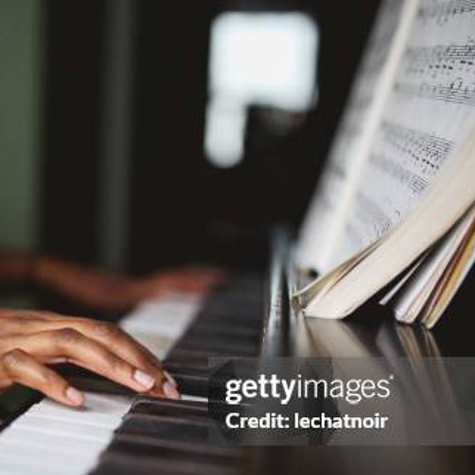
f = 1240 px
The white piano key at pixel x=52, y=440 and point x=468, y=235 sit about 28.2 centimetres from each other.
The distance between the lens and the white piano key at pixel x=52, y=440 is 66.2 centimetres.
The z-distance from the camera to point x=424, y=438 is 63.0 centimetres.
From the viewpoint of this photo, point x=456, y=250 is 74.8 centimetres away.
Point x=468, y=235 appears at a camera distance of 74.2 centimetres.
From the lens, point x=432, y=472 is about 59.6 centimetres away.
